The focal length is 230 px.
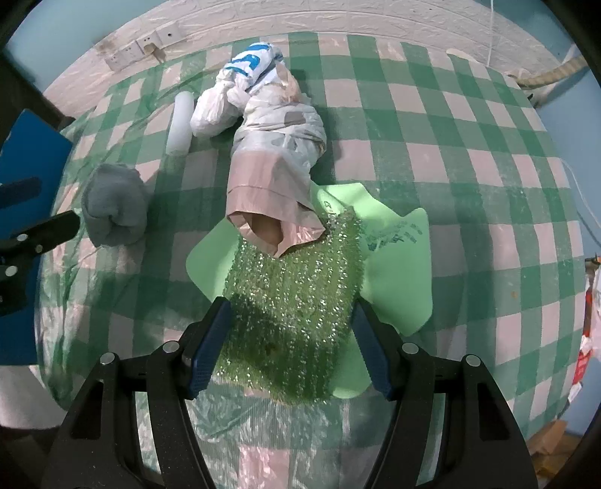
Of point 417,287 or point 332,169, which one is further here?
point 332,169

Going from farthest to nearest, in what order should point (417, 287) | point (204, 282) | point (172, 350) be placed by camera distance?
point (204, 282) → point (417, 287) → point (172, 350)

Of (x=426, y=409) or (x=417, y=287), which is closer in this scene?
(x=426, y=409)

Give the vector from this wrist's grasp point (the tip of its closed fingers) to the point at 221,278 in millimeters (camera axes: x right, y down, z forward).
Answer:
(-45, -15, 11)

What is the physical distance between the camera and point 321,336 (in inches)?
4.19

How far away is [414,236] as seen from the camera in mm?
112

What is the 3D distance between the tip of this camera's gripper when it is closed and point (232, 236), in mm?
60

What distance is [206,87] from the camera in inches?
7.03

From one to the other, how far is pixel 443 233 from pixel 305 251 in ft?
0.319

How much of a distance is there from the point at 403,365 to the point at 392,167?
0.132 m

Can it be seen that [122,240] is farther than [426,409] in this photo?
Yes

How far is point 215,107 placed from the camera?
13.8 cm

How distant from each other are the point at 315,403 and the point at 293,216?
103mm

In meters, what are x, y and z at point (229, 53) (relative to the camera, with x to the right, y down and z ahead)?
(-0.064, -0.198, 0.174)

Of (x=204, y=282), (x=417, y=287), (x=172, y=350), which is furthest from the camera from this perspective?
(x=204, y=282)

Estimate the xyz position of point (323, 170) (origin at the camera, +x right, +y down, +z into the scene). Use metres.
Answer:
(0.023, -0.051, 0.154)

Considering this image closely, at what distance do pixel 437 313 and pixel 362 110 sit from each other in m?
0.161

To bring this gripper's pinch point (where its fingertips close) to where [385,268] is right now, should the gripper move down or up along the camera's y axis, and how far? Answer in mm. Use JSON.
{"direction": "up", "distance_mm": 24}

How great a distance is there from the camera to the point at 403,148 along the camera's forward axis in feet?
0.494

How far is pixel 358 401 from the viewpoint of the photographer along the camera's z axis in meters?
0.106

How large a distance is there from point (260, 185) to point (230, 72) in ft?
0.345

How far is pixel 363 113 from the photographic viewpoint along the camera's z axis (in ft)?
0.524

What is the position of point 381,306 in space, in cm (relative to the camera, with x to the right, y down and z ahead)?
(4.4, 3.1, 10.5)

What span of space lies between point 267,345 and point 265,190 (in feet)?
0.251

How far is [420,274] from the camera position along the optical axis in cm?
10.5

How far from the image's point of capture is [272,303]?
0.115 m

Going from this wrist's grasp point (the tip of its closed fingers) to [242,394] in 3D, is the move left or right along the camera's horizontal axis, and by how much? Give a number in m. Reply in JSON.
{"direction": "left", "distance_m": 0.029}
